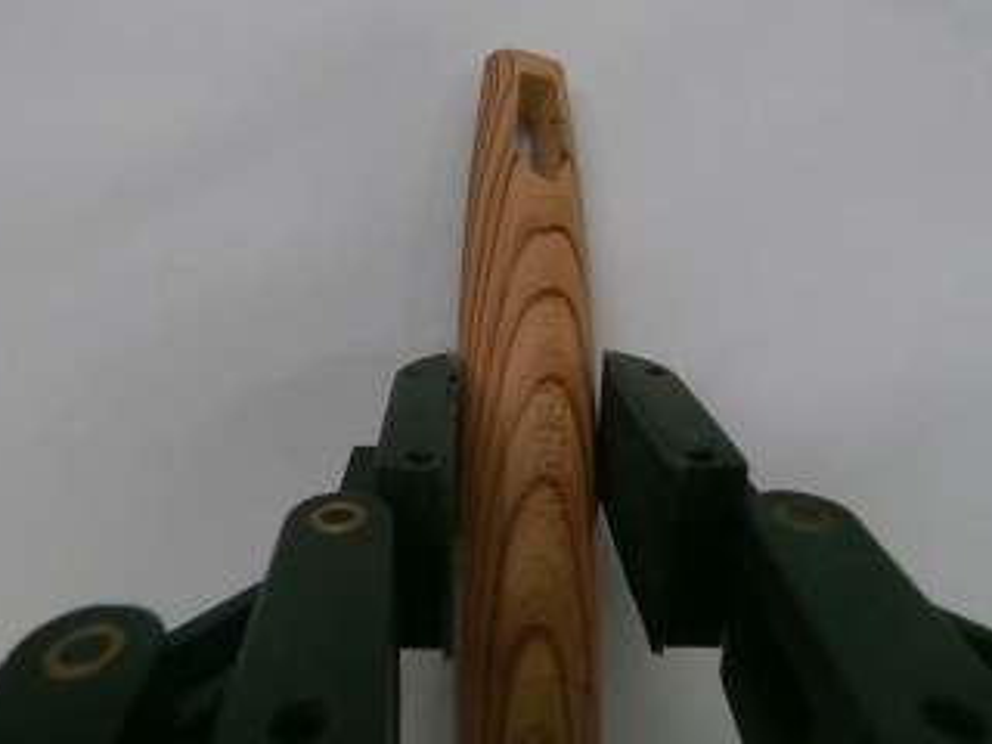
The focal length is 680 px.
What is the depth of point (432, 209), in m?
0.130
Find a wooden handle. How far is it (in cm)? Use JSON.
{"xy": [528, 637], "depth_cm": 8.4}
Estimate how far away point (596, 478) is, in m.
0.098
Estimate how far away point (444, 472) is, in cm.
7.4
